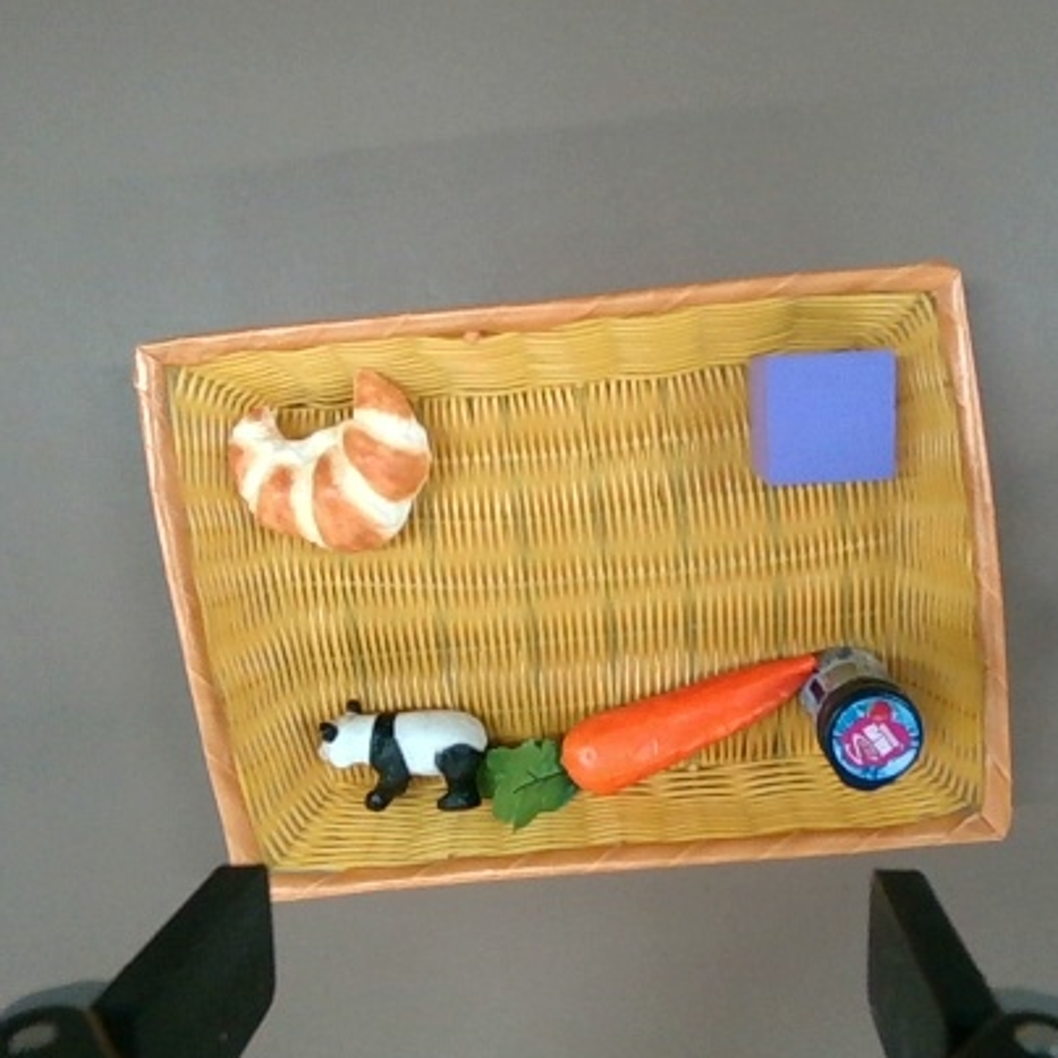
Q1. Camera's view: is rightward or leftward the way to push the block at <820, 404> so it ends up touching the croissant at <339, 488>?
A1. leftward

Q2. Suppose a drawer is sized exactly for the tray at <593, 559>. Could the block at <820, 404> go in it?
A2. yes

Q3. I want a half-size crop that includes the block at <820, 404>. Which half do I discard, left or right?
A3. left

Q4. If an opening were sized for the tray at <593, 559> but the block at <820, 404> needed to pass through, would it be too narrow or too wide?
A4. too wide

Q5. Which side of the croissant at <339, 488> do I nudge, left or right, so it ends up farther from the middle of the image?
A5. right

